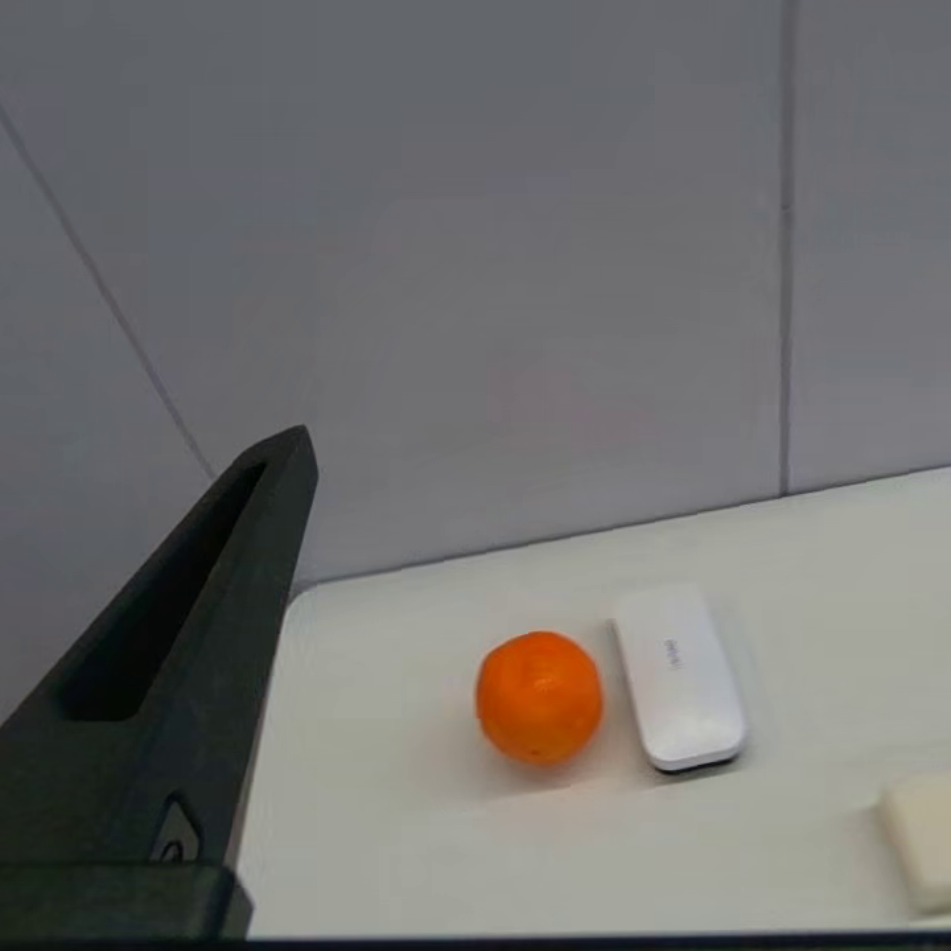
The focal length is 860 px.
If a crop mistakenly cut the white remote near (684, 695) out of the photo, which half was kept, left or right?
Left
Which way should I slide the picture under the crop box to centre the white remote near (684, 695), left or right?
Left
